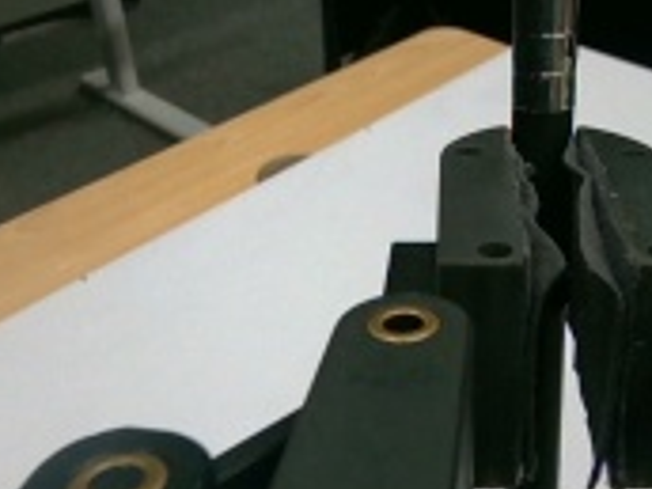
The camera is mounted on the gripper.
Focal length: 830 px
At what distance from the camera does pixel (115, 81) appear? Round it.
around 191 centimetres
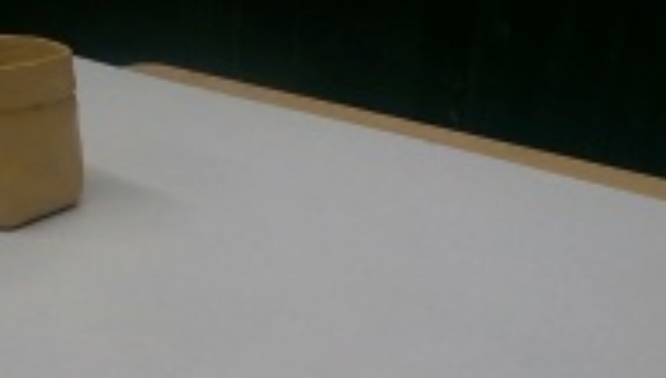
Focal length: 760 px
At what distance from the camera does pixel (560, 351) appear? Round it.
around 27 centimetres
